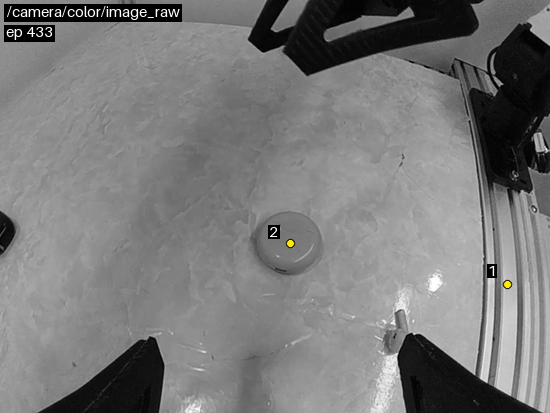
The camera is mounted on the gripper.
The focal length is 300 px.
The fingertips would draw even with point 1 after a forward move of 103 millimeters.
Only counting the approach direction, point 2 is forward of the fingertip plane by 127 millimeters.
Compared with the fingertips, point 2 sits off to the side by 10 millimeters right.
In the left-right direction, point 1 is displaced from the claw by 215 millimeters right.
